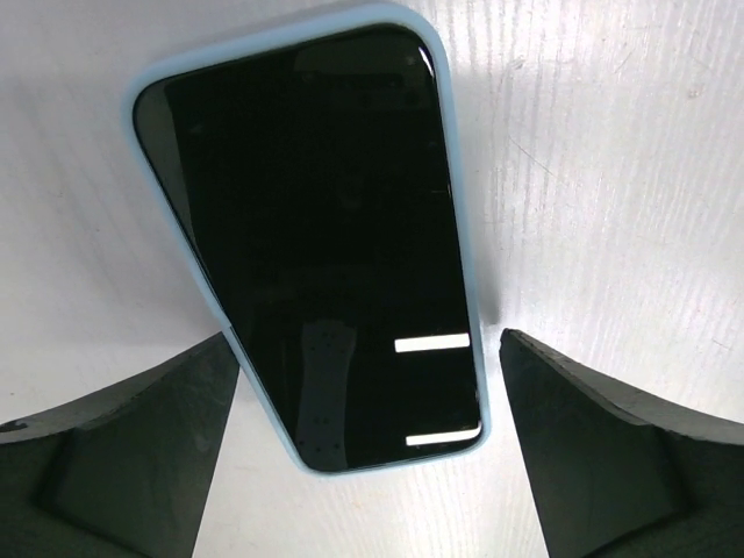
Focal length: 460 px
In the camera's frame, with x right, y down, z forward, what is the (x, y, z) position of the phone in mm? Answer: (-19, -34, 110)
